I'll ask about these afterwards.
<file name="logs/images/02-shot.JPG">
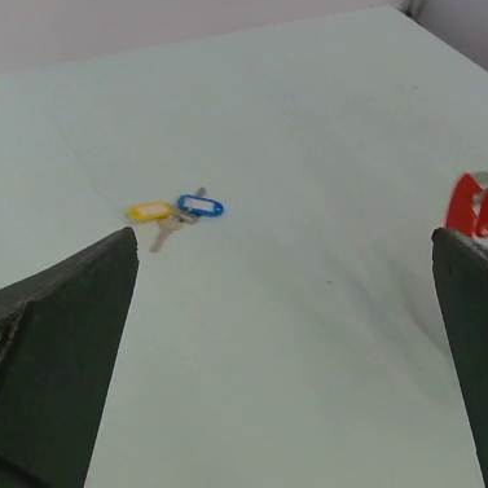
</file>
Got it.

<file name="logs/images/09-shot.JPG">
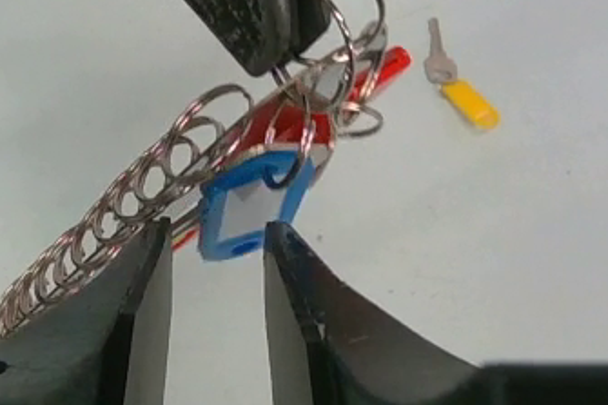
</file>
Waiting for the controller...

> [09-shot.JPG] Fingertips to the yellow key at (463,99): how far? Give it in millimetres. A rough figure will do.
390 mm
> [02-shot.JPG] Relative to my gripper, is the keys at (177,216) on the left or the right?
Left
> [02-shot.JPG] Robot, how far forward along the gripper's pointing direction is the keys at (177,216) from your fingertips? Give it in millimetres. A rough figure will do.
219 mm
